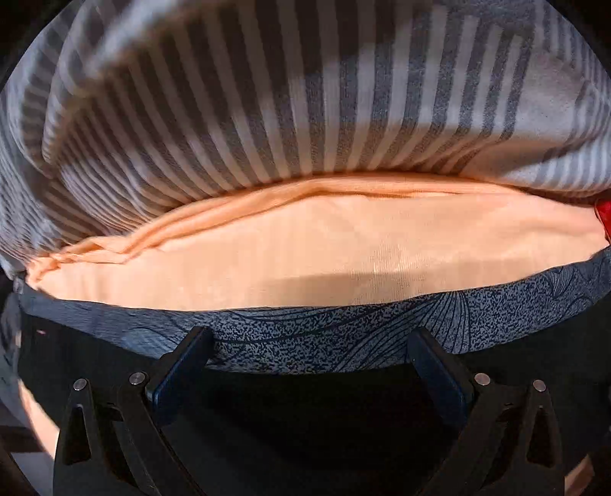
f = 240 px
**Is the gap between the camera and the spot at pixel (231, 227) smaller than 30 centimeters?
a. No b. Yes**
b

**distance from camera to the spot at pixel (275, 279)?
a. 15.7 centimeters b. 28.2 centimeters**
a

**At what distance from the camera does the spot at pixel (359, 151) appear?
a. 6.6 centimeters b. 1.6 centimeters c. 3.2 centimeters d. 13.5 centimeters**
d

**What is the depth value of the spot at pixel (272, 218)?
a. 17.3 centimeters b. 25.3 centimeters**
a

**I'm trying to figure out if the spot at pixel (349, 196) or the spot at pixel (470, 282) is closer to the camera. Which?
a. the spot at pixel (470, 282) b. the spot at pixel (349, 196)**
a

